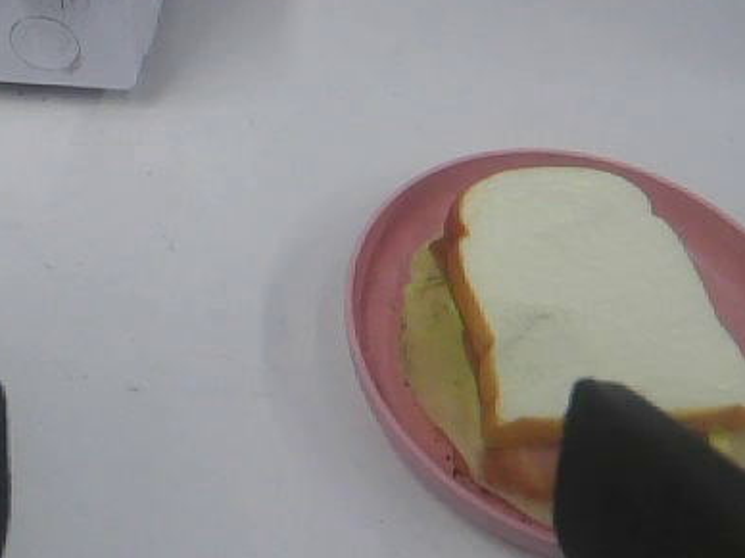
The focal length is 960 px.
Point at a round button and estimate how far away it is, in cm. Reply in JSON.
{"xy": [43, 41], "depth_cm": 50.8}
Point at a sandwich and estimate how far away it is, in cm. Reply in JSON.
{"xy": [553, 280], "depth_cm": 40.3}
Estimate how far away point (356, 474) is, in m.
0.401
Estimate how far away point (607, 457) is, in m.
0.107
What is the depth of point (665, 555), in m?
0.094
